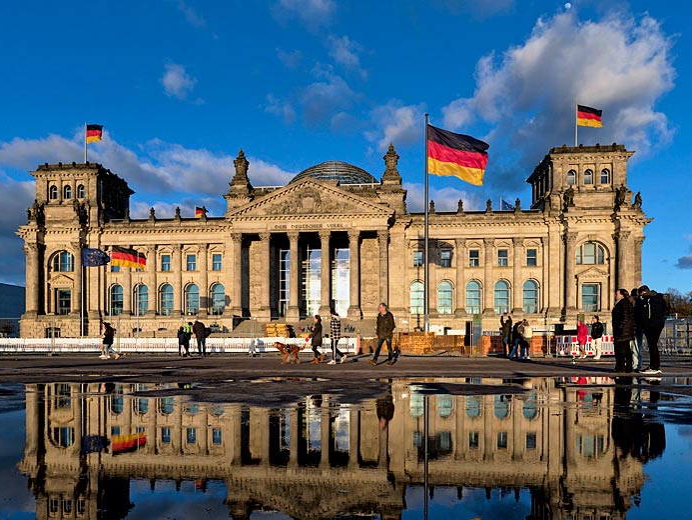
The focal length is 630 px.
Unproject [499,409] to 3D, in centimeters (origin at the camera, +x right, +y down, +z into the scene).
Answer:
(243, 236, 1001)

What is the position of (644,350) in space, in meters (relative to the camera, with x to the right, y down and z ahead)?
(21.43, 6.49, 45.61)

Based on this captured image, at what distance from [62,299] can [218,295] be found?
1827 cm

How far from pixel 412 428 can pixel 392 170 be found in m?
61.5

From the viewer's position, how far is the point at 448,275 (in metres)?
67.8

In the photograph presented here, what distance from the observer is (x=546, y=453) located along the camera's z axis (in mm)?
6595

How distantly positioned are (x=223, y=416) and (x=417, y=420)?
2.82m

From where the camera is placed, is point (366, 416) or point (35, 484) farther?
point (366, 416)

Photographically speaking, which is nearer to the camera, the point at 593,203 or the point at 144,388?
the point at 144,388

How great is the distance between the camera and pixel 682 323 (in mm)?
47448

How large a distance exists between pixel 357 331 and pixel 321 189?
1593 centimetres

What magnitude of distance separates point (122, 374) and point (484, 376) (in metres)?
10.5

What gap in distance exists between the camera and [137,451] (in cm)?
675

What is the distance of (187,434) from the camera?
305 inches

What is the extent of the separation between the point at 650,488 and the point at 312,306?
65.6 meters

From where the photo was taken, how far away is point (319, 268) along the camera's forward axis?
2794 inches

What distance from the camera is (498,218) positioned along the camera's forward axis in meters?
66.9

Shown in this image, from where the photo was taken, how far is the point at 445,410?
984 cm

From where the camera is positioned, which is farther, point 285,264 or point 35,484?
point 285,264

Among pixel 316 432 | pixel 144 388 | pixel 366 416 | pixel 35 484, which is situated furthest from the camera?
pixel 144 388

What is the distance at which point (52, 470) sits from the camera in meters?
5.89

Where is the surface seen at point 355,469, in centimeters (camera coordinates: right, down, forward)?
(9, 199, 599)

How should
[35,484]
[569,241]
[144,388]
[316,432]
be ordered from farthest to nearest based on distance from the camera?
[569,241], [144,388], [316,432], [35,484]
